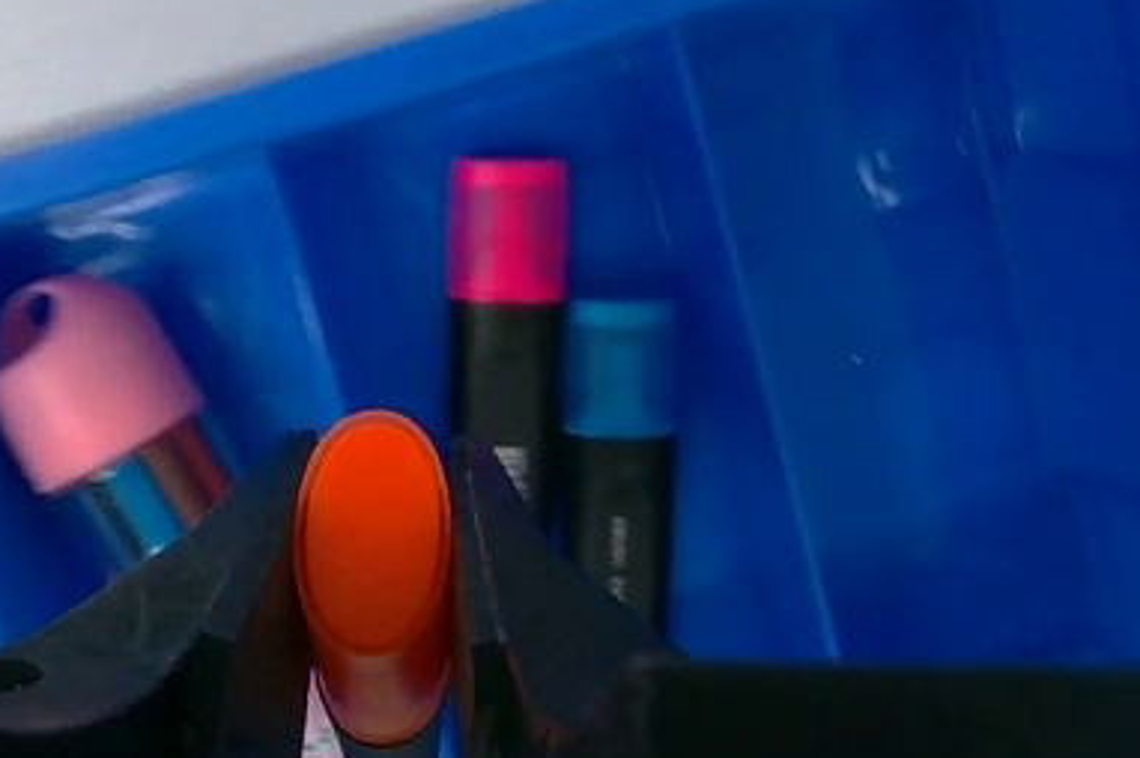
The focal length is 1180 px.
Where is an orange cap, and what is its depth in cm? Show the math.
Pixel: (374, 502)
Opposite edges: (374, 413), (374, 744)
Size in pixels = 744 - 413 = 331 px
True size ≈ 3.4 cm
Depth = focal length × true size / size in pixels = 1180 × 3.4 / 331 = 12.1 cm
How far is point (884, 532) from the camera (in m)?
0.295
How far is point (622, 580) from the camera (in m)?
0.278
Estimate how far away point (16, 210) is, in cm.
20.2
